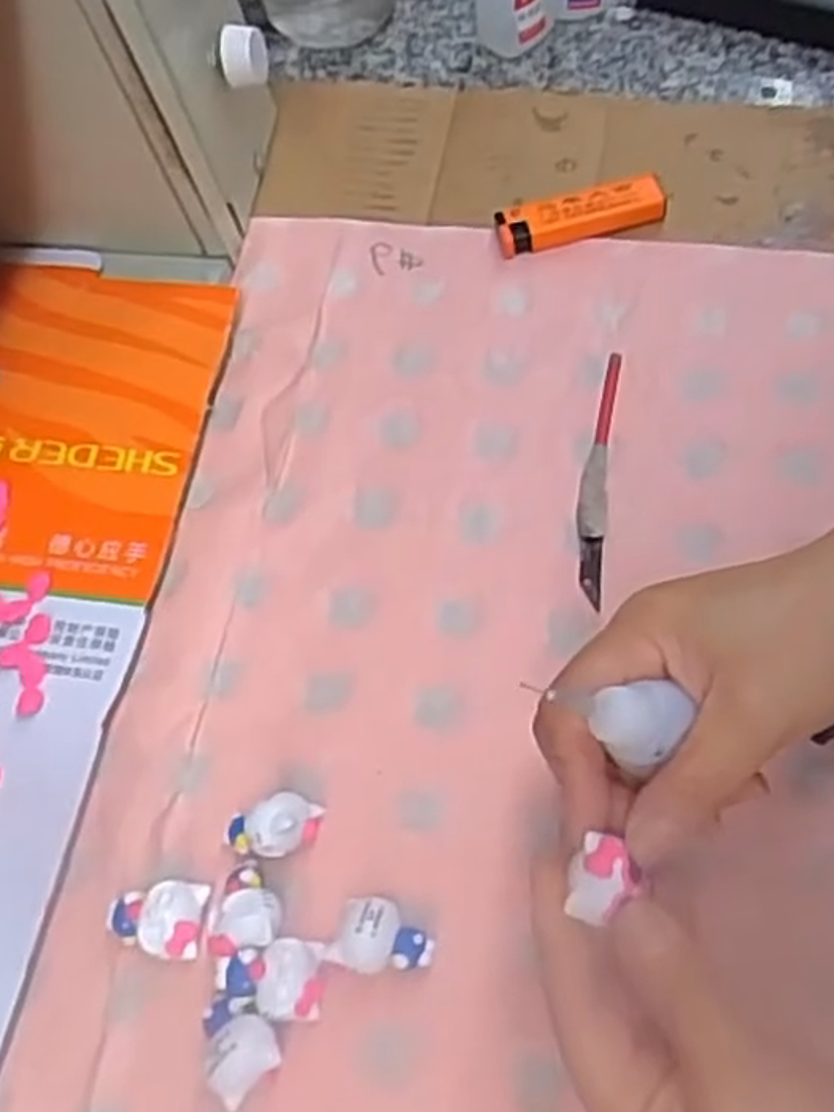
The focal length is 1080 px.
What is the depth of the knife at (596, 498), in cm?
46.0
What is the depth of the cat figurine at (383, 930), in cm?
36.7
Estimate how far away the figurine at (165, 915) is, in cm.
38.2
